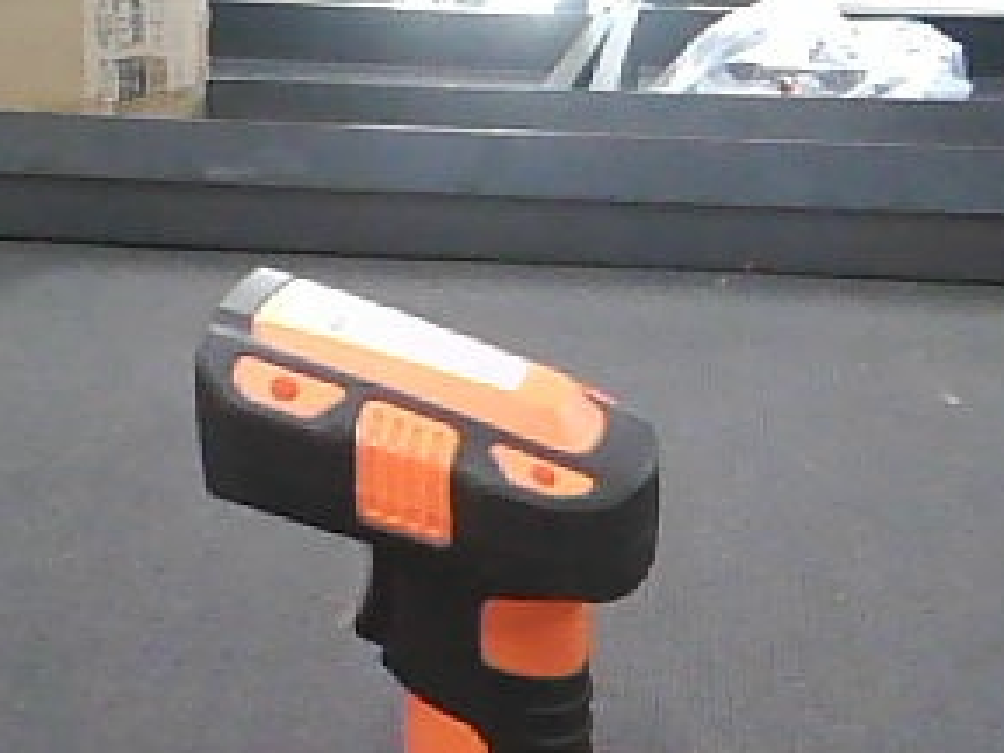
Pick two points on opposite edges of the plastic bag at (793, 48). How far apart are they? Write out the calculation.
Actual span ≈ 27.0 cm
Endpoints: (689, 46), (964, 53)
Apparent span = sqrt((964 - 689)^2 + (53 - 46)^2) = 275 px
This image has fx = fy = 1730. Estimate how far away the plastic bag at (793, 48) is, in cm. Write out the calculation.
Depth = focal length * actual span / apparent span = 1730 * 27.0 / 275 = 169.9 cm
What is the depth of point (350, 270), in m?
1.001
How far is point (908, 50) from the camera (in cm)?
166.2
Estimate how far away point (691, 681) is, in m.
0.590
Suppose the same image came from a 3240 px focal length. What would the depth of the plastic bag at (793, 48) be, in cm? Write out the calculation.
Depth = focal length * actual span / apparent span = 3240 * 27.0 / 275 = 318.1 cm
